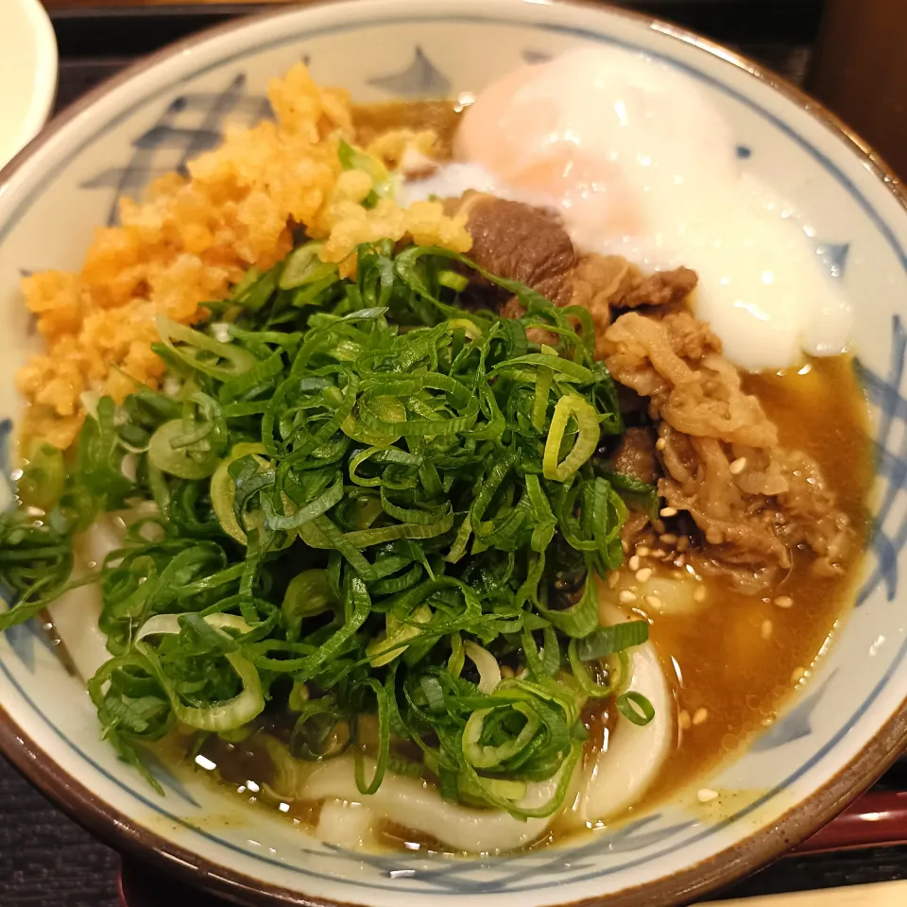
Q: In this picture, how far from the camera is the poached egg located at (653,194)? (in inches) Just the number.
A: 9.9
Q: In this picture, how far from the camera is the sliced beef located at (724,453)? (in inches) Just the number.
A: 8.9
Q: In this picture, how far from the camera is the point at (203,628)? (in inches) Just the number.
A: 7.6
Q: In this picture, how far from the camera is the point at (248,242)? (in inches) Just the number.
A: 9.0
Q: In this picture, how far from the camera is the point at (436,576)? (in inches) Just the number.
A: 7.8
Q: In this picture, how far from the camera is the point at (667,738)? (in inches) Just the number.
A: 8.3
